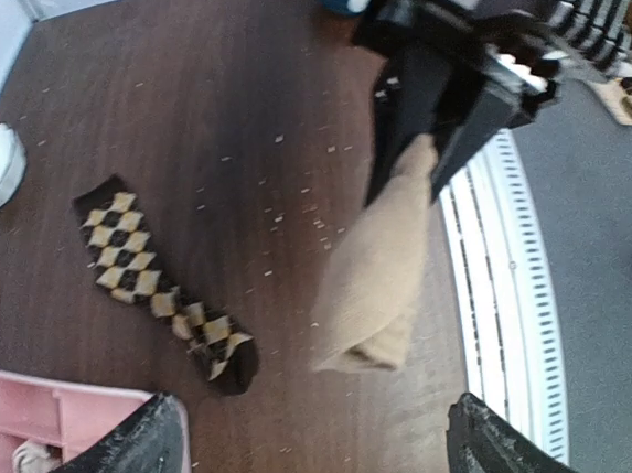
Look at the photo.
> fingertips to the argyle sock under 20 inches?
yes
